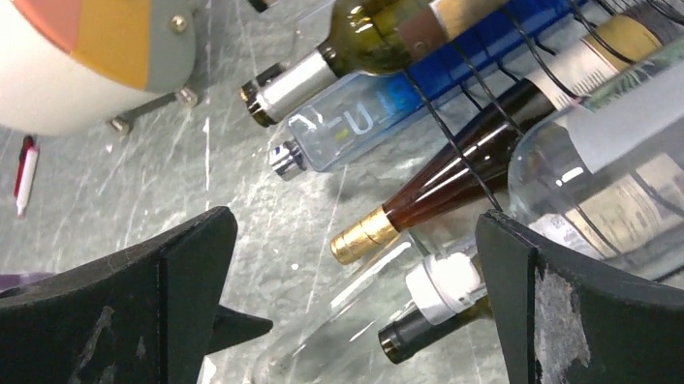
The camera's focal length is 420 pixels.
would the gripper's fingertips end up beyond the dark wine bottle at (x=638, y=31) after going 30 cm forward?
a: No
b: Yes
b
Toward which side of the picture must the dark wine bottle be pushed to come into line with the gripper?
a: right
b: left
b
